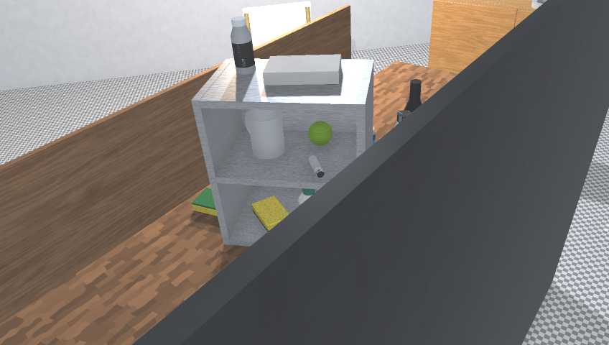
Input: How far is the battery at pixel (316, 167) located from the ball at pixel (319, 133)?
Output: 102 millimetres.
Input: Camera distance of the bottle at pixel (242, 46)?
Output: 996 millimetres.
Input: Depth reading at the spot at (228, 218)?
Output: 1135 millimetres.
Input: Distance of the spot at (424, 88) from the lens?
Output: 1791 millimetres.
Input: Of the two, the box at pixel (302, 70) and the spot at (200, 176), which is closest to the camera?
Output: The box at pixel (302, 70).
